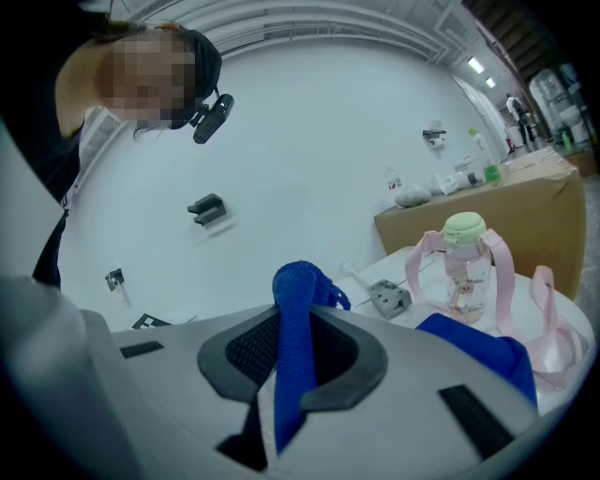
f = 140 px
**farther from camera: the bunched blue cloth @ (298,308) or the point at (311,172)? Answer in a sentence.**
I'd go with the point at (311,172).

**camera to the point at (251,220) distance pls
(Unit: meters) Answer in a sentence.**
The point at (251,220) sits about 0.734 m away.

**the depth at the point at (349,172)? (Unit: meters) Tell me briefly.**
Estimated at 0.750 m.

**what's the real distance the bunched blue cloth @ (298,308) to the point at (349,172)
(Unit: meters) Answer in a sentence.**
I'd say 0.839 m.

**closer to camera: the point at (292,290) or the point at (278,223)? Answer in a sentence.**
The point at (292,290) is in front.

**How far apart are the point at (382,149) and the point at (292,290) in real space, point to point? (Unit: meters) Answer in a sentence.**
That's roughly 1.070 m.

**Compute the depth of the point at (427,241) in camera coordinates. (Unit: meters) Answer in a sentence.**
I'd say 0.208 m.

